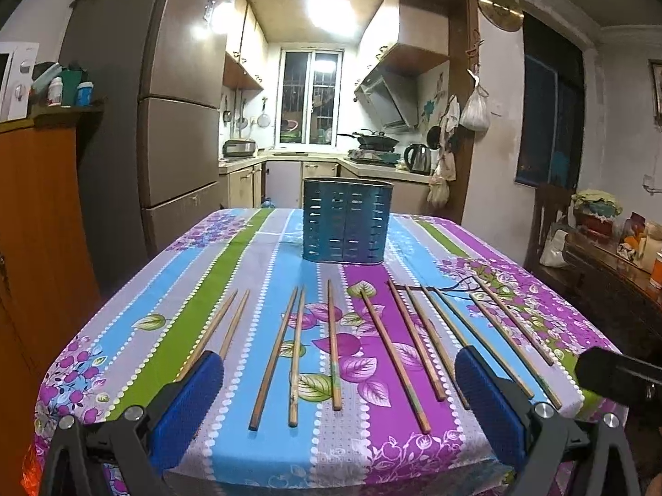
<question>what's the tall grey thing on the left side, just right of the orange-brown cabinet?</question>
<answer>a fridge</answer>
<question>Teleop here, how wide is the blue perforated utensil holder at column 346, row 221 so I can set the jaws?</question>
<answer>Around 0.15 m</answer>
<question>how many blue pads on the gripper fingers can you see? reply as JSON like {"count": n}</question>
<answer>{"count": 2}</answer>
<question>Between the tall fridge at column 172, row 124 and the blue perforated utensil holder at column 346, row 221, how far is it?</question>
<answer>Around 0.73 m</answer>
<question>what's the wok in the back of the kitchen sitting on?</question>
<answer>the stove</answer>
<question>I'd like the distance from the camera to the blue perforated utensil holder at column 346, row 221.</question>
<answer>Around 0.46 m</answer>
